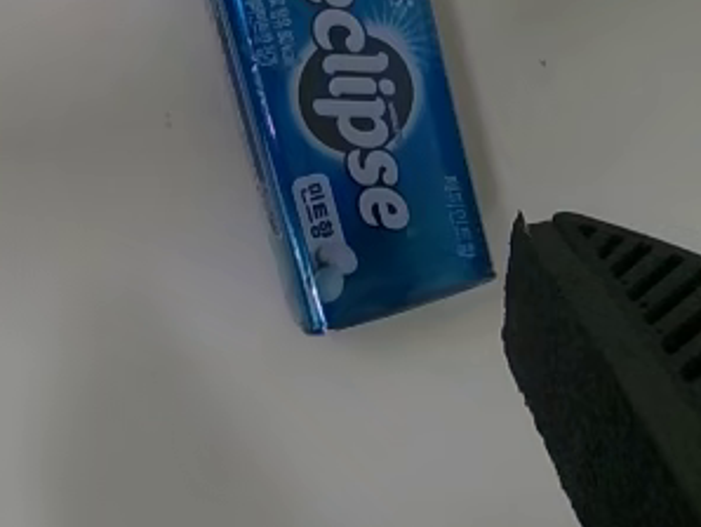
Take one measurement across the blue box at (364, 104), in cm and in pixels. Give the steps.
Real size ≈ 3.9 cm
Endpoints: (245, 133), (448, 84)
Size in pixels = sqrt((448 - 245)^2 + (133 - 84)^2) = 209 px
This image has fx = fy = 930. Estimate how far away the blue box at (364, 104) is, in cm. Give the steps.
Distance = focal length * real size / size in pixels = 930 * 3.9 / 209 = 17.4 cm
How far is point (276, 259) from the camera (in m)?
0.18
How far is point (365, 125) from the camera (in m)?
0.17
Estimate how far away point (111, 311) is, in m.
0.18
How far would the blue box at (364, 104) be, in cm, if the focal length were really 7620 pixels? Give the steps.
Distance = focal length * real size / size in pixels = 7620 * 3.9 / 209 = 142.2 cm
